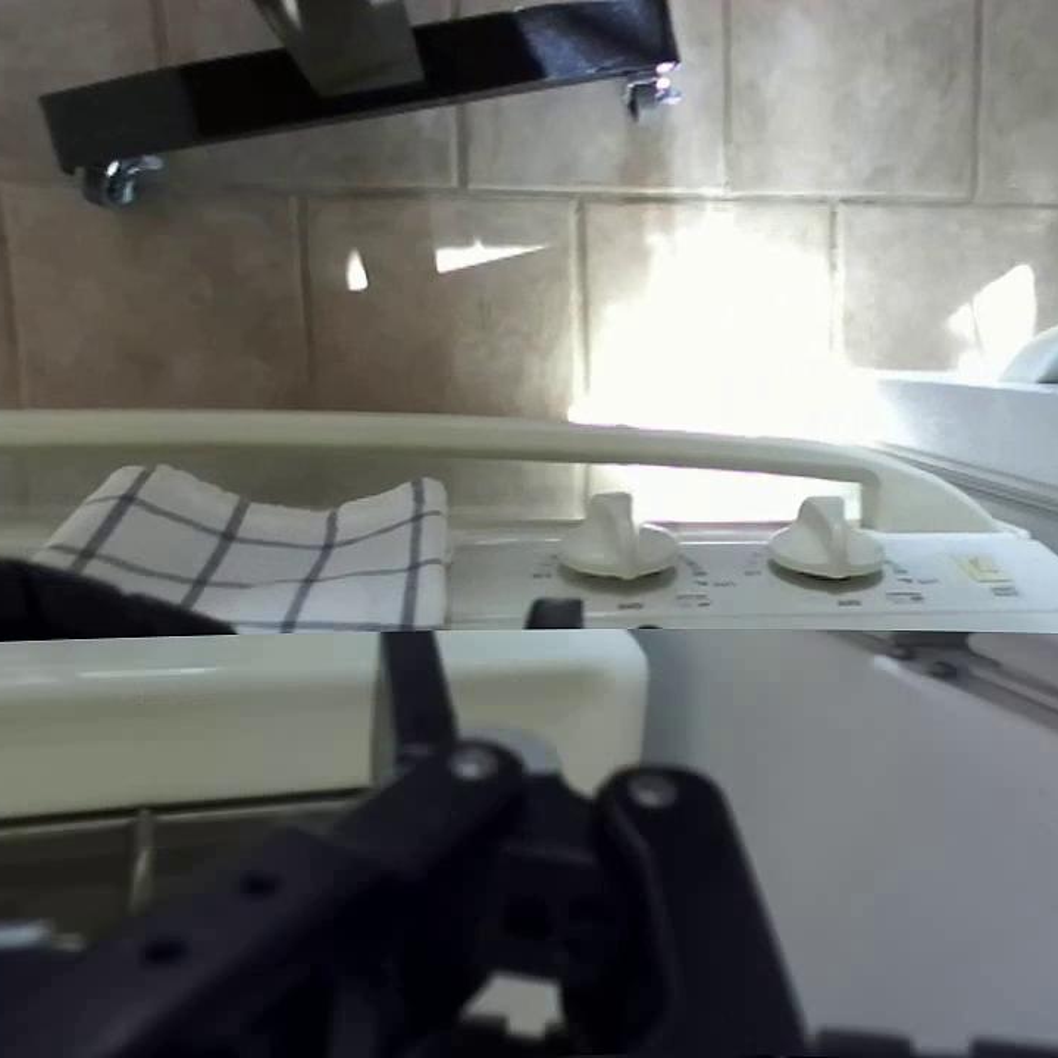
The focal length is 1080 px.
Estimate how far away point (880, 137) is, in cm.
128.2
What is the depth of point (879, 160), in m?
1.29
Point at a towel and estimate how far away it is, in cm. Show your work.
Position in the image: (274, 567)
Endpoints: (48, 541), (447, 561)
Size in pixels = √((447 − 48)² + (561 − 541)²) = 400 px
Real size ≈ 14.1 cm
Depth = focal length × real size ÷ size in pixels = 1080 × 14.1 ÷ 400 = 38.1 cm
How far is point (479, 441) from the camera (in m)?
0.50
